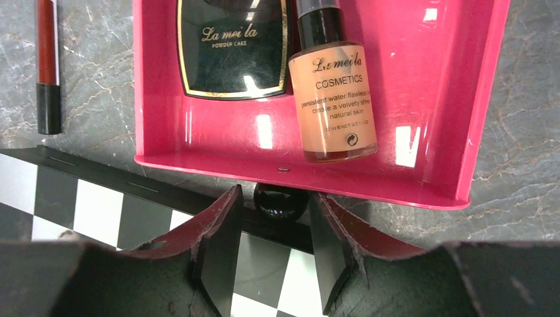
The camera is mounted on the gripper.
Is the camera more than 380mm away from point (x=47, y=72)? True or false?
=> false
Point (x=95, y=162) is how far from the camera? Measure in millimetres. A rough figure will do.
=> 219
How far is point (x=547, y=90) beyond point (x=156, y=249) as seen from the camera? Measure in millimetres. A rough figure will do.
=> 73
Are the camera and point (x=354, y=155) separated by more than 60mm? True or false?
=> true
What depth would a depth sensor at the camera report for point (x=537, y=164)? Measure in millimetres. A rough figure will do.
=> 146
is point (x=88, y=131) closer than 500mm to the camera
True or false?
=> true
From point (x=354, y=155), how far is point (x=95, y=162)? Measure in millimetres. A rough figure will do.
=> 197
